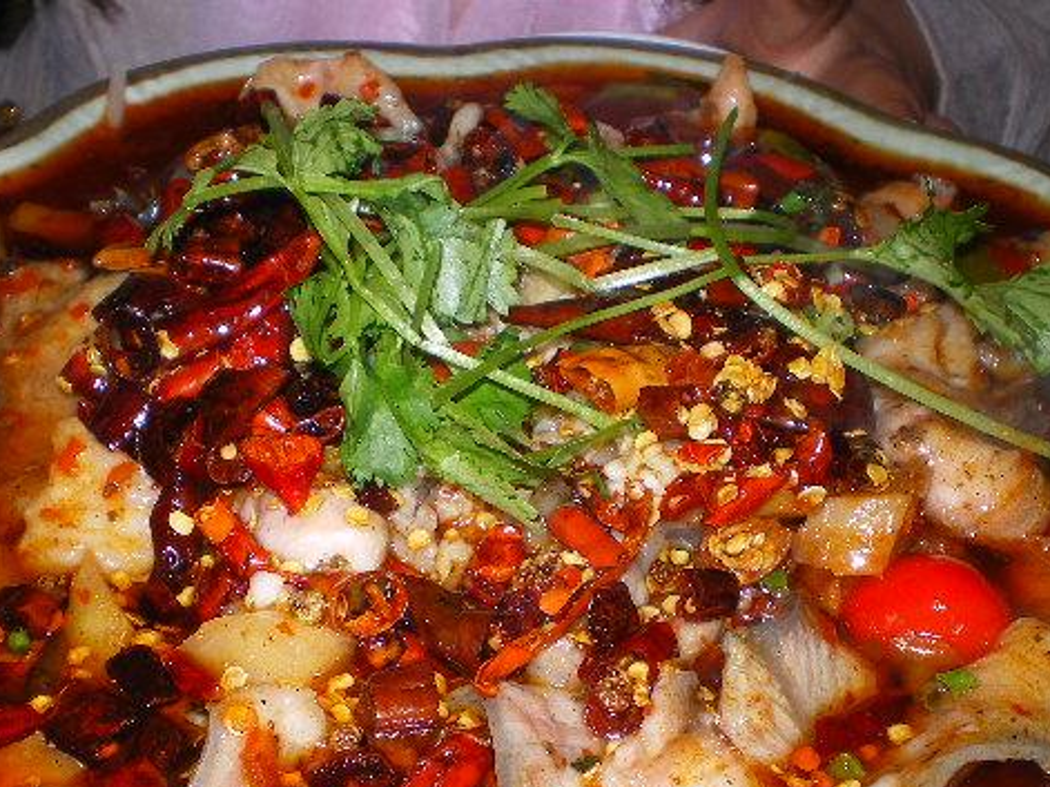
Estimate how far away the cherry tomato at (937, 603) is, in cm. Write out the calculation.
Edge pixels: (846, 596), (1010, 622)
True span ≈ 2.9 cm
Apparent span = √((1010 - 846)² + (622 - 596)²) = 166 px
Focal length ≈ 1810 px
Depth = focal length · true span / apparent span = 1810 · 2.9 / 166 = 31.6 cm
